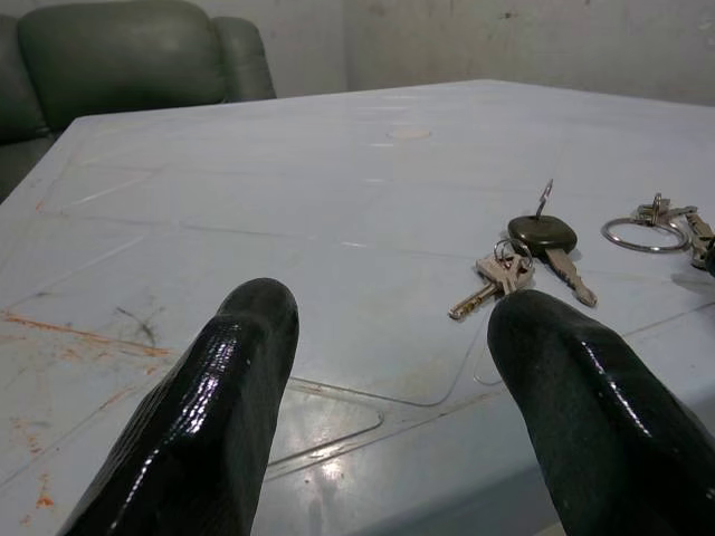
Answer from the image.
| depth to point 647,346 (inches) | 7.2 |
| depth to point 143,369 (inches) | 7.3 |
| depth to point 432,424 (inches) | 6.1 |
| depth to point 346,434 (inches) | 6.0 |
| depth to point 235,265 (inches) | 10.2 |
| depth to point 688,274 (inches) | 9.0 |
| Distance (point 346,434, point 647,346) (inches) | 5.0 |
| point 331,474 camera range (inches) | 5.5 |
